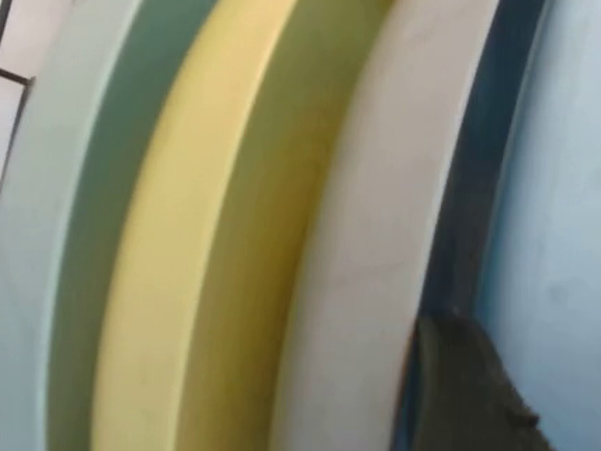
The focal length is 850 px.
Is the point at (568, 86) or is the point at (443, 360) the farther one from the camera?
the point at (568, 86)
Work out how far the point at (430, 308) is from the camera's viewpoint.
about 112 mm
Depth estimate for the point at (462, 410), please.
about 84 mm
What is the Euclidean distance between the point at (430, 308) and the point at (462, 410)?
about 28 mm
